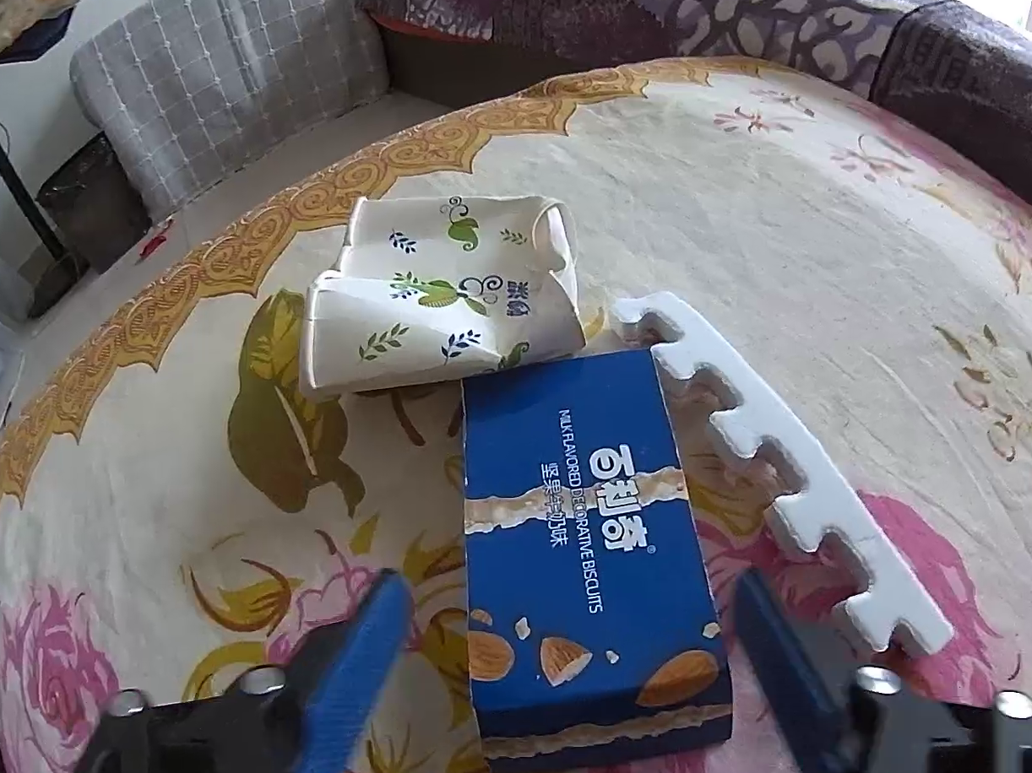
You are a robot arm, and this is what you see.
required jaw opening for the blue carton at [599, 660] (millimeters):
53
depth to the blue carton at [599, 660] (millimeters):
103
